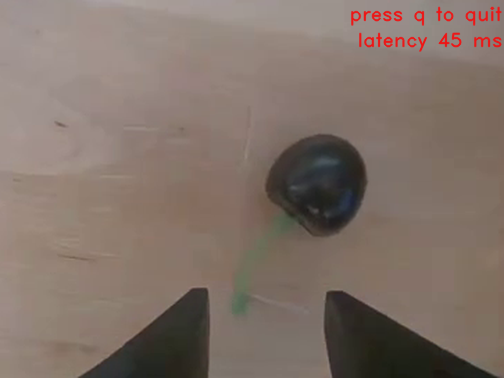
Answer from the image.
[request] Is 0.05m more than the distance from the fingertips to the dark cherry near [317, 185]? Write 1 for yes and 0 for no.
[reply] 1
